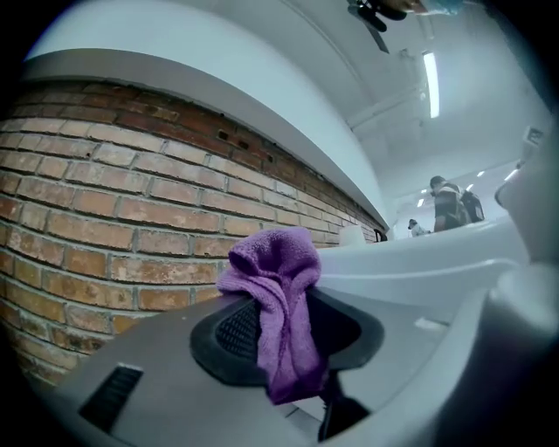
(1) Estimate how far from the lens the purple cloth @ (282, 306) is. Report lengths in metres. No need to be exact.
Solution: 0.08
(2) So how far away from us is the point at (227, 291) in this picture? Report lengths in metres. No need to be exact.
Solution: 0.08
(3) Let me know the depth of the point at (331, 189). Report lengths in metres. No need to be exact.
Solution: 0.82
(4) How far back from the lens is the point at (256, 275)? Report lengths in metres. No need to be exact.
Solution: 0.09
(5) How far from the camera would you say the point at (395, 215) is? Report lengths in metres. No need to be exact.
Solution: 2.42
